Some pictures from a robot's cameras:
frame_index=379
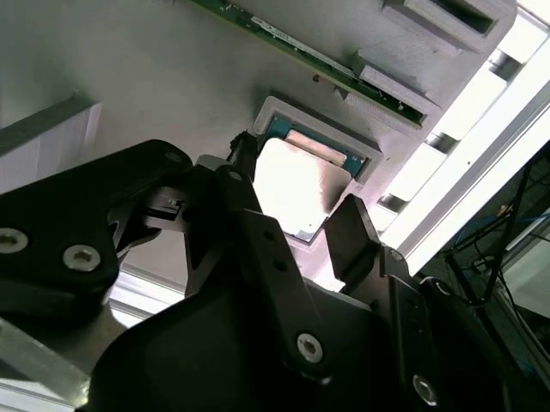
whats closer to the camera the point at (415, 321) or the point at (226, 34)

The point at (415, 321) is the nearer one.

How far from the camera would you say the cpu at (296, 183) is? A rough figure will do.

It's about 16cm away.

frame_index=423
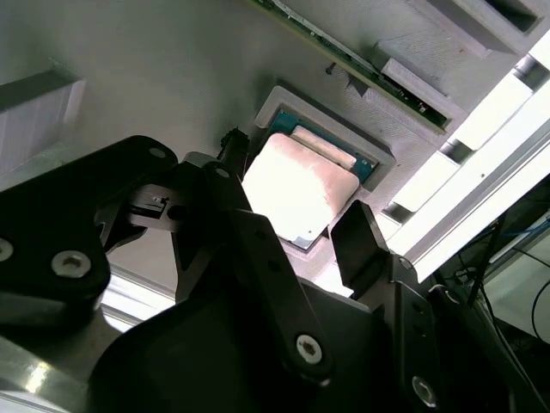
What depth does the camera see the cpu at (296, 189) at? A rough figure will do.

Maybe 14cm.

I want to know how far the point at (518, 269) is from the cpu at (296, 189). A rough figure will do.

Straight line: 124cm.

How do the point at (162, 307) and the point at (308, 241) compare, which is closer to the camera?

The nearer one is the point at (308, 241).

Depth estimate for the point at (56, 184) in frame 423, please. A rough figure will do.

It's 8cm away.

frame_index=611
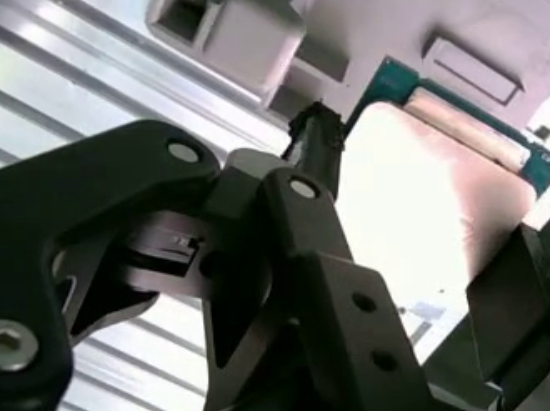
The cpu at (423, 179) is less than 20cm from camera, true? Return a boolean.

True

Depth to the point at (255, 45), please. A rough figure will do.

About 24cm.

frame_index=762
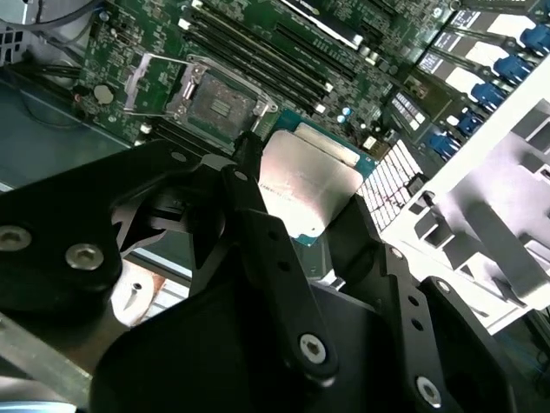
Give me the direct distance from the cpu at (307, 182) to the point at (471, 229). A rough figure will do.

Around 37cm.

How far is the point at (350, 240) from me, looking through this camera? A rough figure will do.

About 14cm from the camera.

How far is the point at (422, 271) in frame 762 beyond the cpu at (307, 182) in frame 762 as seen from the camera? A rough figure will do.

34cm farther.

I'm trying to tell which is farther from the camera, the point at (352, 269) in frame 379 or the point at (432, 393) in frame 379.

My answer is the point at (352, 269) in frame 379.

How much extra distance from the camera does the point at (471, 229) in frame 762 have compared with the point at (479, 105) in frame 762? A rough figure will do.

Depth difference is 20cm.

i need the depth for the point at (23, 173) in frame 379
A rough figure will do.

Approximately 12cm.

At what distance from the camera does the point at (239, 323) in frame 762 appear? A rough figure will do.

About 7cm from the camera.

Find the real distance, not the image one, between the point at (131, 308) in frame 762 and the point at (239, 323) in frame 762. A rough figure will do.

Just about 50cm.

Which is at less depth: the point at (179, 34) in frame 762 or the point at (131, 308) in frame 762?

the point at (179, 34) in frame 762

